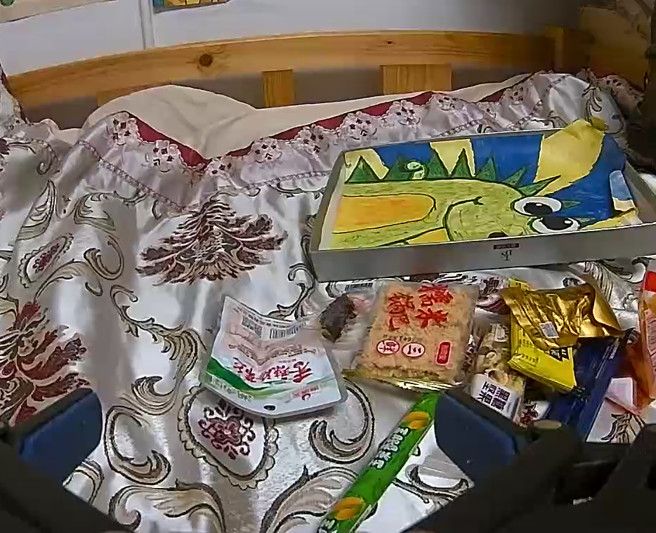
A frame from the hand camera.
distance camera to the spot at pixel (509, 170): 62.7 cm
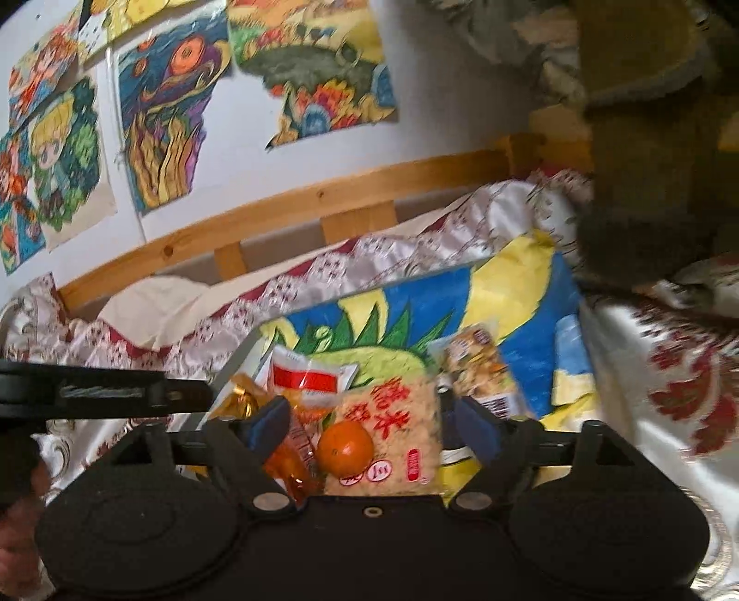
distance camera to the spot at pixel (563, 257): 26.0 cm
